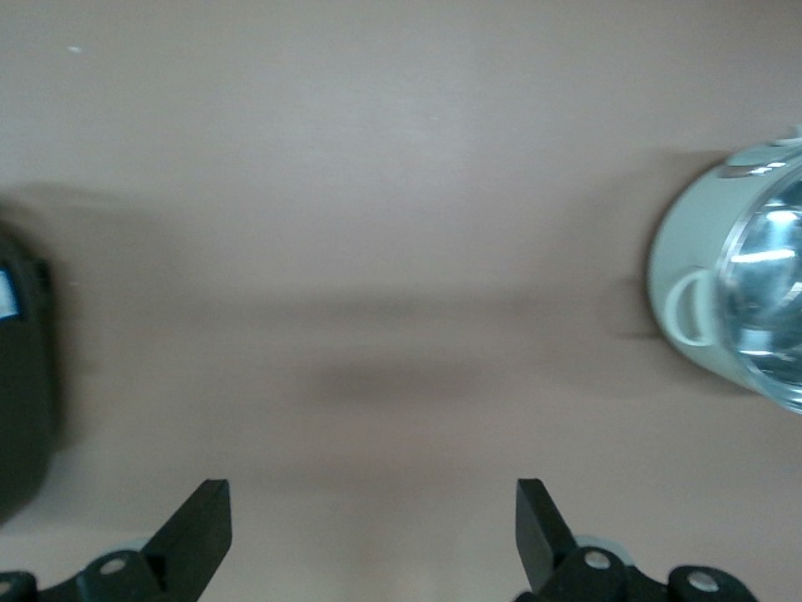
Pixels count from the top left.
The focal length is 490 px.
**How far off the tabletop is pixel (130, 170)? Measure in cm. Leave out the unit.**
0.0

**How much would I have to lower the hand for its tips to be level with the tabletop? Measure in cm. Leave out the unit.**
39.4

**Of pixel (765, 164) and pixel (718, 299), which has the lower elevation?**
pixel (765, 164)

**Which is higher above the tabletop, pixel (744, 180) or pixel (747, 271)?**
pixel (744, 180)

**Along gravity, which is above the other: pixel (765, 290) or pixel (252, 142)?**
pixel (765, 290)

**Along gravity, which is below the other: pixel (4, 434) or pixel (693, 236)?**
pixel (693, 236)

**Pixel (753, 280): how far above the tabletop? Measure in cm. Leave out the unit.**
5.7

